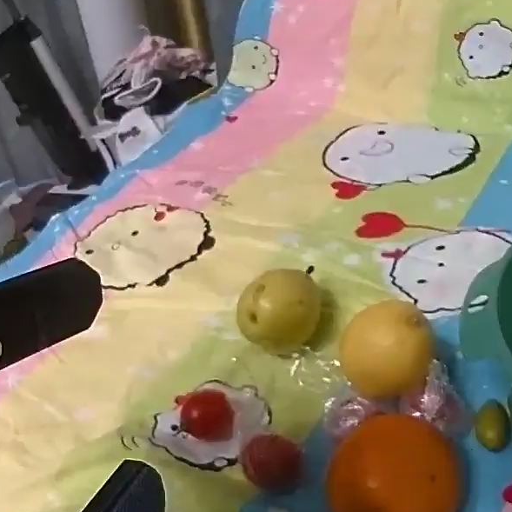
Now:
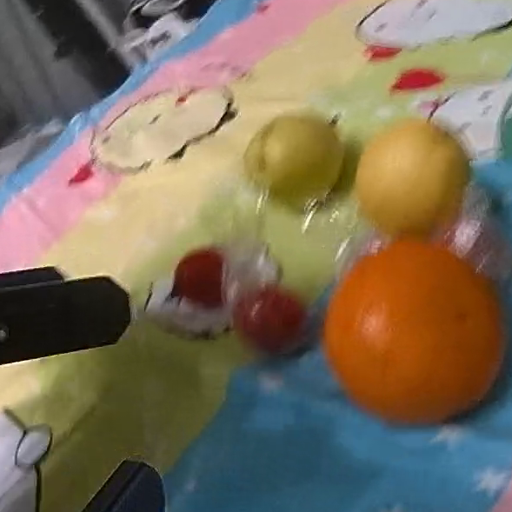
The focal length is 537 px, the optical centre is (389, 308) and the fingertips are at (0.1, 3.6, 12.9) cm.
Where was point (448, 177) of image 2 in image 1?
[418, 356]
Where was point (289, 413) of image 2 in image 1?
out of view
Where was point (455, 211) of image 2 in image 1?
[422, 382]
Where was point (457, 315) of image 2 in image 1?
[429, 477]
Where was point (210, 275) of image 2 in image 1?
[214, 418]
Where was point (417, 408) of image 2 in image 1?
out of view
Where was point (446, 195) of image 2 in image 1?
[416, 370]
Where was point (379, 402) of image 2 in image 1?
out of view
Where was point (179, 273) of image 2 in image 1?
[184, 412]
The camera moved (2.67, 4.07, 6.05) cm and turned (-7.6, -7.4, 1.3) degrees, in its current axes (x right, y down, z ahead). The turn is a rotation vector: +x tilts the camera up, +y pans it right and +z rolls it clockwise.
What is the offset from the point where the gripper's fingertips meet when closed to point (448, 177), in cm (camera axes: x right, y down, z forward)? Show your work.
Match in image 1: (418, 356)
Lens distortion: small
Corrected for the turn = (418, 356) rotated by (7.6, 7.4, -1.3) degrees = (489, 283)
Disparity in y = 283 - 177 = 106 px
Pixels from centre = 283 - 308 = -25 px
Depth = (focal length × move down - pixels from centre × move ahead) / disparity = (537 × 4.07 - (-25) × 6.05) / 106 = (2185.59 - (-151.25)) / 106 = 2336.84 / 106 = 22.0 cm
Right of the camera = (x - centre x) × depth / focal length = (448 - 389) × 22.0 / 537 = 2.4 cm
Down from the camera = (y - centre y) × depth / focal length = (177 - 308) × 22.0 / 537 = -5.4 cm
Offset = (right, down, depth) - fingertips = (2.4, -5.4, 22.0) - (0.1, 3.6, 12.9) = (2.3, -9.0, 9.1) cm
Between the fingers? no
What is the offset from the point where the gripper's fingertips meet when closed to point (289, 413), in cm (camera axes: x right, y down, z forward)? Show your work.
Match in image 1: out of view, so can't triangulate
Estimated depth ≈ 20.9 cm
Right of the camera ≈ -4.0 cm
Down from the camera ≈ 4.2 cm
Offset = (right, down, depth) - fingertips = (-4.0, 4.2, 20.9) - (0.1, 3.6, 12.9) = (-4.1, 0.6, 8.0) cm
Between the fingers? no
